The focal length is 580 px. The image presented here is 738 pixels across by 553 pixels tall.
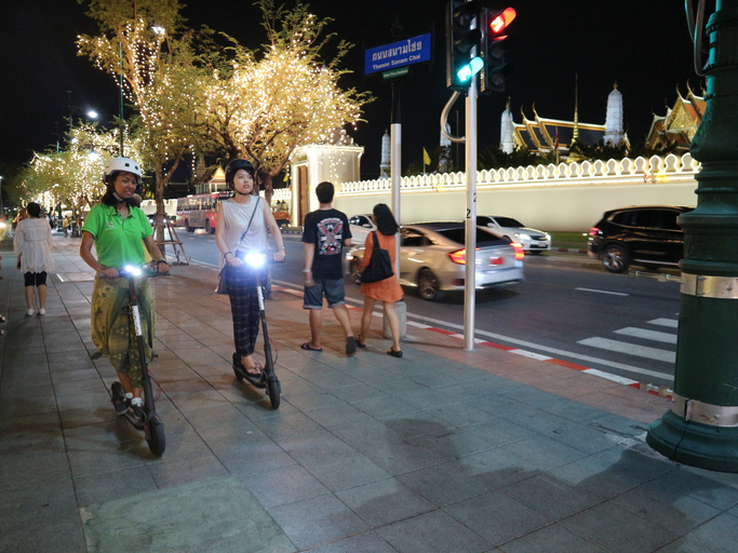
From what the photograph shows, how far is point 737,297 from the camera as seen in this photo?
3.81 m

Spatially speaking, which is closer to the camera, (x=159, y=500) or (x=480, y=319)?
(x=159, y=500)

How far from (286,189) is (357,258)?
138 feet

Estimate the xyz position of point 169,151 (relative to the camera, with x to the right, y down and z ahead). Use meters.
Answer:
(-5.67, -3.54, 16.36)

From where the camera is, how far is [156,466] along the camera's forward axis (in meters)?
3.82

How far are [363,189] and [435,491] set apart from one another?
116 feet

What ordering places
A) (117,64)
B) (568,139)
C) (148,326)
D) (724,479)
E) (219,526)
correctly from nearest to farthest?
(219,526)
(724,479)
(148,326)
(117,64)
(568,139)

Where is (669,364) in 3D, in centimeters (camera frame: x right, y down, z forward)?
(355, 104, 698)

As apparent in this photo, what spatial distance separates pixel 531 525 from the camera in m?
3.18

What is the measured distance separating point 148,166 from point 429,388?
24294 millimetres

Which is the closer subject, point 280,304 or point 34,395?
point 34,395

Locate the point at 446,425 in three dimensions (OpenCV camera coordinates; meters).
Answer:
(0.61, 1.17, 4.60)

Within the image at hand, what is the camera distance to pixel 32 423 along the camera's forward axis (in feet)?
14.9

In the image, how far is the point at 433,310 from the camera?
1054cm

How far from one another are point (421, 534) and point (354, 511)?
423 mm

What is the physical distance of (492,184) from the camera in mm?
28976

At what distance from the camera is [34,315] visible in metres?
9.50

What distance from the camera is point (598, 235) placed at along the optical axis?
16133 mm

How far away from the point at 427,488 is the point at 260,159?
12.2 meters

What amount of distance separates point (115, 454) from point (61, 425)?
86 centimetres

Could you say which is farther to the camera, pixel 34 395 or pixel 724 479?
pixel 34 395

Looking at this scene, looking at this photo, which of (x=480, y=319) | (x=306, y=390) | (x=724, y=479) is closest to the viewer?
(x=724, y=479)

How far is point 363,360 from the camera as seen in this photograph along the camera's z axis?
6563 millimetres
